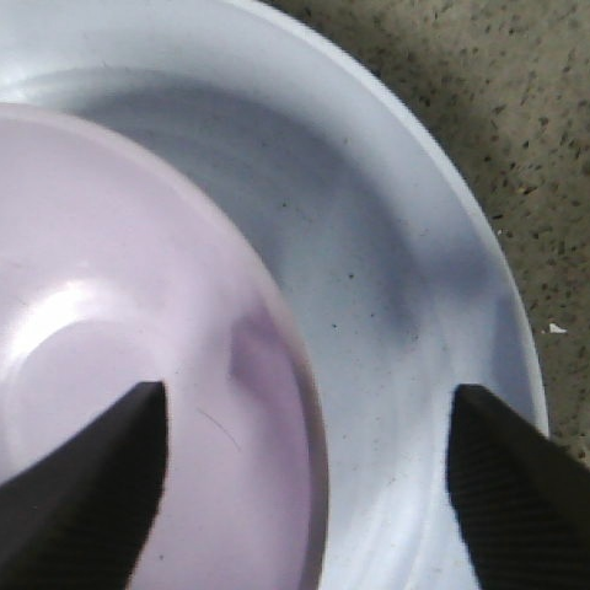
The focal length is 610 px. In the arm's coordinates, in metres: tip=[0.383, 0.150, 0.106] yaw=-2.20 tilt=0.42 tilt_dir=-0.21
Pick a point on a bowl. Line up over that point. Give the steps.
Bowl: pixel (86, 275)
Going straight down, the gripper lands at: (313, 426)
Gap right in the picture ≈ -0.059 m
Gap up in the picture ≈ 0.029 m
Picture right, in the arm's axes = (cos(yaw), sin(yaw)) = (cos(-2.20), sin(-2.20)) = (-0.589, -0.808)
Picture up, in the arm's axes = (-sin(yaw), cos(yaw)) = (0.808, -0.589)
Move = gap right × picture right + gap up × picture up = -0.059 × (-0.589, -0.808) + 0.029 × (0.808, -0.589) = (0.058, 0.031) m
New position = tip + move = (0.383, 0.150) + (0.058, 0.031) = (0.441, 0.181) m
Distance to move = √(0.058² + 0.031²) = 0.066 m
Already lined up (within 0.02 m)? 0.066 ≥ 0.02, so no
